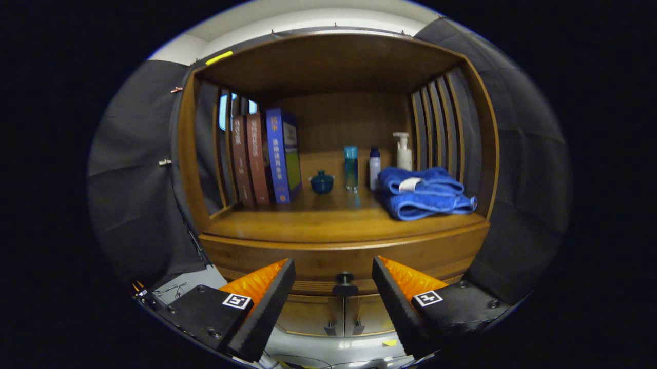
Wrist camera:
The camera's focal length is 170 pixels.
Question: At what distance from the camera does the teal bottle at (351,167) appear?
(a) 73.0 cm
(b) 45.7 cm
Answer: (b)

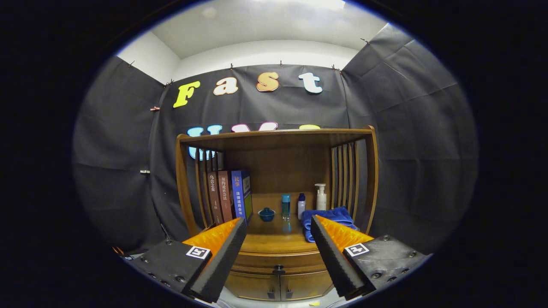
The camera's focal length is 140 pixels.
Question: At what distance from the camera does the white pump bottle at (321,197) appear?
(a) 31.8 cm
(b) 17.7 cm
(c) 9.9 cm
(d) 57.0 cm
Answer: (d)

